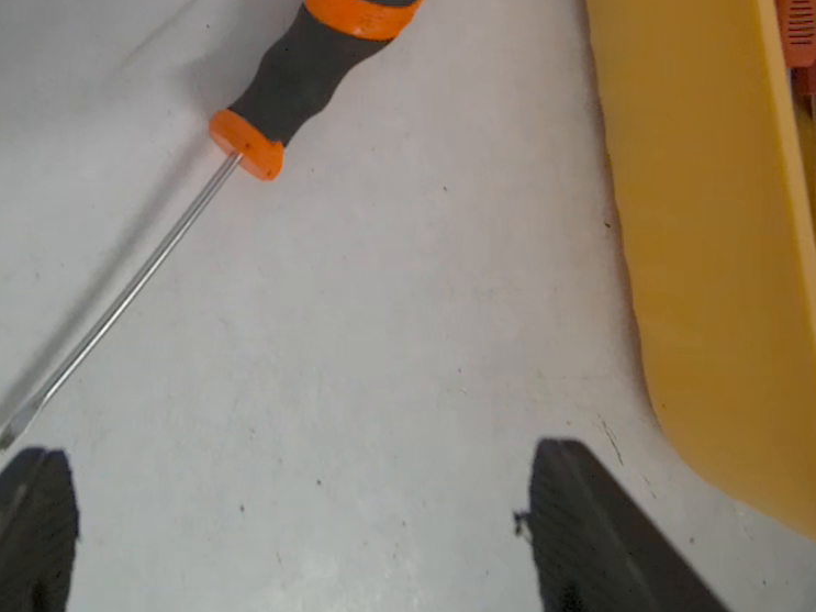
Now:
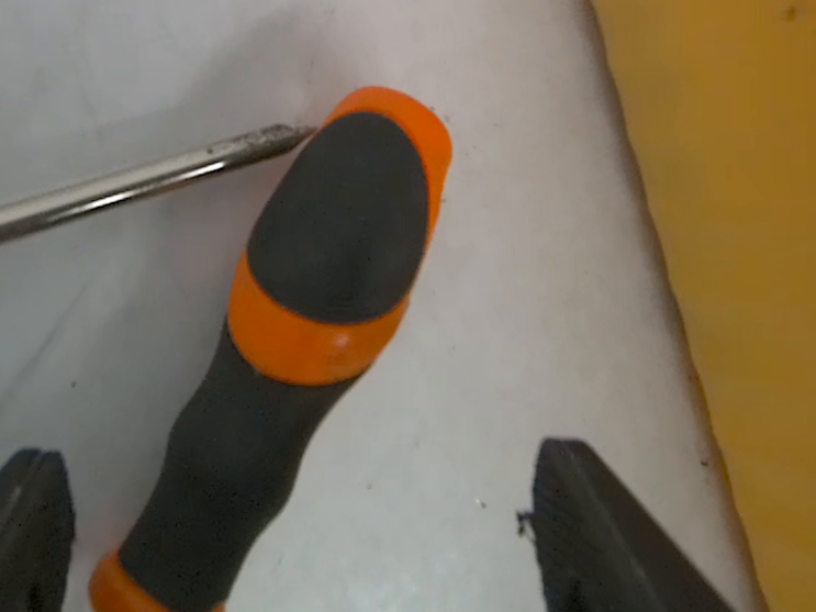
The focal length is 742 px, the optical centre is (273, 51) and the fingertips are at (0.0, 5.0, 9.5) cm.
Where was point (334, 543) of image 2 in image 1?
[346, 174]
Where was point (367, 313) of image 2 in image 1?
[391, 2]
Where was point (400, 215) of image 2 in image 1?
out of view
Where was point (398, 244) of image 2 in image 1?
out of view
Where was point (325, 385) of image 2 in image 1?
[360, 38]
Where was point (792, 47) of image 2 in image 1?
out of view
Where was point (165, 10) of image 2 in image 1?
out of view
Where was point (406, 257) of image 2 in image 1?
out of view
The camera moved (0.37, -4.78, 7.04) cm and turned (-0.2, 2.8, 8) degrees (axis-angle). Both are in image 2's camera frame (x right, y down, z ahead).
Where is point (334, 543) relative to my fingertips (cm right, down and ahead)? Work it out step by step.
Match in image 1: (346, 174)
Lens distortion: small
Without the rotation = (346, 174) rotated by (0.2, -2.8, -8) degrees = (326, 162)
Parallax in y = 162 − 543 = -381 px
Pixels from centre = 162 − 51 = 111 px
Depth = (focal length × move down − pixels from centre × move ahead) ÷ parallax = (742 × (-4.78) − 111 × 7.04) ÷ (-381) = (-3546.76 − 781.44) ÷ (-381) = -4328.2 ÷ (-381) = 11.4 cm
Right of the camera ≈ 0.9 cm
Down from the camera ≈ 7.1 cm
From the fingertips = (right, down, depth) − fingertips = (0.9, 7.1, 11.4) − (0.0, 5.0, 9.5) = (0.9, 2.1, 1.9) cm
If I closed now, would that point be between the fingertips? no
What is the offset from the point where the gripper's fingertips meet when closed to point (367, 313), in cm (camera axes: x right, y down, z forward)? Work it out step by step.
Match in image 1: (391, 2)
Lens distortion: small
Without the rotation = (391, 2) rotated by (0.2, -2.8, -8) degrees = (346, -14)
Parallax in y = -14 − 313 = -327 px
Pixels from centre = -14 − 51 = -65 px
Depth = (focal length × move down − pixels from centre × move ahead) ÷ parallax = (742 × (-4.78) − (-65) × 7.04) ÷ (-327) = (-3546.76 − (-457.6)) ÷ (-327) = -3089.16 ÷ (-327) = 9.4 cm
Right of the camera ≈ 1.2 cm
Down from the camera ≈ 3.1 cm
From the fingertips = (right, down, depth) − fingertips = (1.2, 3.1, 9.4) − (0.0, 5.0, 9.5) = (1.2, -1.9, -0.1) cm
If I closed now, would that point be between the fingertips? maybe
